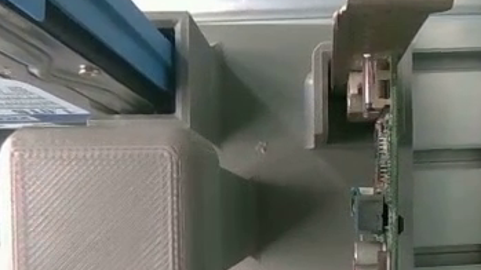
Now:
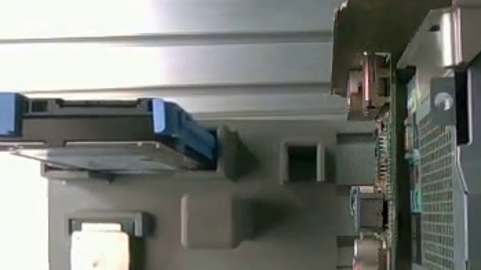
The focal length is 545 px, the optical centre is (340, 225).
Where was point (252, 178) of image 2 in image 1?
[252, 137]
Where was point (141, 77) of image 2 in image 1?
out of view
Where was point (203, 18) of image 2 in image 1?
out of view
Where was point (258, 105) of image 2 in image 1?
out of view
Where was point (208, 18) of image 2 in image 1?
out of view
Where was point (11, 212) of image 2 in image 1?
out of view
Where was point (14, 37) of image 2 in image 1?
out of view
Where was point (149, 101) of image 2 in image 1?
out of view
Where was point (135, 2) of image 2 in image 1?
out of view
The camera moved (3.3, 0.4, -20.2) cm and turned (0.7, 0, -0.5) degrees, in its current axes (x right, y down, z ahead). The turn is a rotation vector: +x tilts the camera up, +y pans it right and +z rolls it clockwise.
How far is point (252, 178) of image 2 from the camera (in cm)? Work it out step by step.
Match in image 1: (252, 137)
Lens distortion: small
Corrected for the turn = (252, 137) rotated by (-0.7, 0, 0.5) degrees = (253, 143)
Disparity in y = 143 - 178 = -35 px
Pixels from centre = 143 - 225 = -82 px
Depth = (focal length * move down - pixels from centre * move ahead) / disparity = (545 * 0.4 - (-82) * (-20.2)) / (-35) = (218 - 1656.4) / (-35) = -1438.4 / (-35) = 41.1 cm
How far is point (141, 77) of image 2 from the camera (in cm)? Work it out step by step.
Match in image 1: out of view, so can't triangulate
Estimated depth: about 41.9 cm
